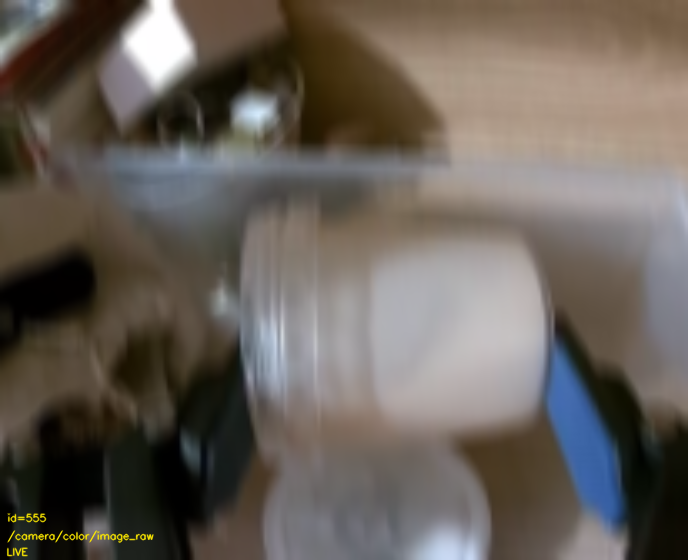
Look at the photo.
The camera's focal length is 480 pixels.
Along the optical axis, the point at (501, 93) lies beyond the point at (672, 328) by 108 millimetres.
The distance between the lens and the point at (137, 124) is 210 millimetres.
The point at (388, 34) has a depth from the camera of 209 millimetres.
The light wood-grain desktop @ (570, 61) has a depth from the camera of 187 millimetres.
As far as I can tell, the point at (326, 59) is 233 millimetres from the camera.
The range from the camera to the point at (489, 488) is 146 millimetres.
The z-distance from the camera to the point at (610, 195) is 119 millimetres.
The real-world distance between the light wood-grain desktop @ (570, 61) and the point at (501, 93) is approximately 39 millimetres.
